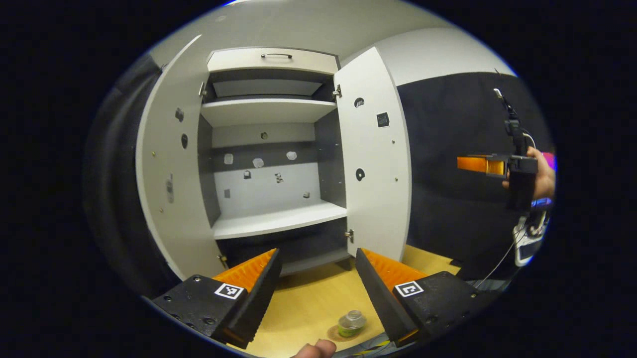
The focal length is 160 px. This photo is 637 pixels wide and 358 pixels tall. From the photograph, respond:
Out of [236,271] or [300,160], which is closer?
[236,271]

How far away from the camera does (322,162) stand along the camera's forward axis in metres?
0.72

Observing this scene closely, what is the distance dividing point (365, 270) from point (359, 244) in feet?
1.37

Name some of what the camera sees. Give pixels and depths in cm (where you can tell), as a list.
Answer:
- white cabinet (271,164): 69.1 cm
- small clear bottle (352,322)
- handle (276,55)
- round coaster (336,334)

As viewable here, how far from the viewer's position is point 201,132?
412 millimetres

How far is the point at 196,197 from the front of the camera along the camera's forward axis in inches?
12.02

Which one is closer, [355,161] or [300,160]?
[355,161]

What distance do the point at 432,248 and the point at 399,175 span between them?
1.16 m

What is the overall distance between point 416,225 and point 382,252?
73.3 centimetres

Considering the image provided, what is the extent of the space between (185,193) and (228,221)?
29.9cm

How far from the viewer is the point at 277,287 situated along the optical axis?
50.3cm

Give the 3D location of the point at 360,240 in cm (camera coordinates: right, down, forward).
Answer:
(14.2, 22.0, 47.7)

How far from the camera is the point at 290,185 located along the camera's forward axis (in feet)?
2.41

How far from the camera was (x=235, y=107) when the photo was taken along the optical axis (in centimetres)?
42.3

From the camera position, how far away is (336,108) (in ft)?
1.78

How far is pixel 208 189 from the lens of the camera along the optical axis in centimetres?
47.5

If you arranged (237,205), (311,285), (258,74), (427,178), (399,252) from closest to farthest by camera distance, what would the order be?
(399,252) < (258,74) < (311,285) < (237,205) < (427,178)

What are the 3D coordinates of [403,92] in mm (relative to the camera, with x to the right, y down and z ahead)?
(622, -730, 850)
